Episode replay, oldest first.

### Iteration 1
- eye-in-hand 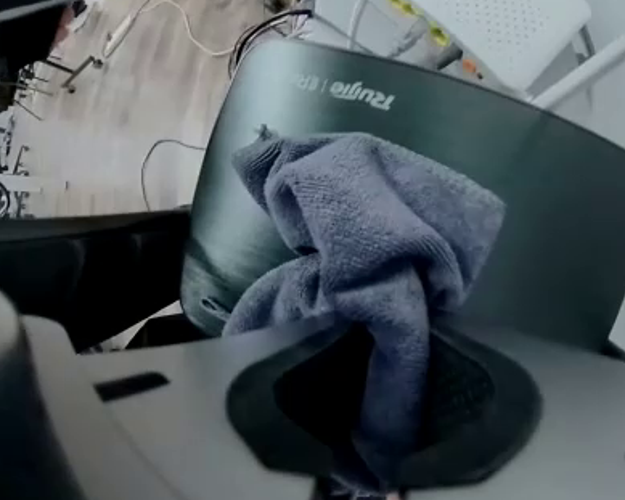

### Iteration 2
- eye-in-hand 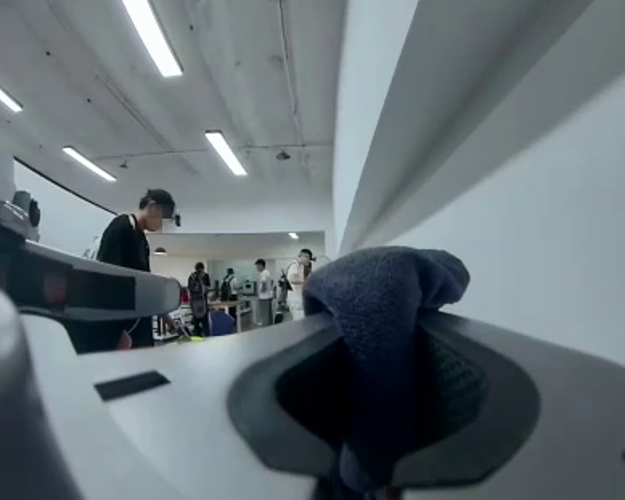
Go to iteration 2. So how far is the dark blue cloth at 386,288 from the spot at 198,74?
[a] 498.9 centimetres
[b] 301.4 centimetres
b
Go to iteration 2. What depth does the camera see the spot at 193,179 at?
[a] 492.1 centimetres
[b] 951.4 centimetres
a
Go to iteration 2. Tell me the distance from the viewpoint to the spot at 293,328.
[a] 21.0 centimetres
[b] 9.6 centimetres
b
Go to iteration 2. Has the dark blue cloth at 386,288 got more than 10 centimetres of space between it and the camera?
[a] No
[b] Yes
a
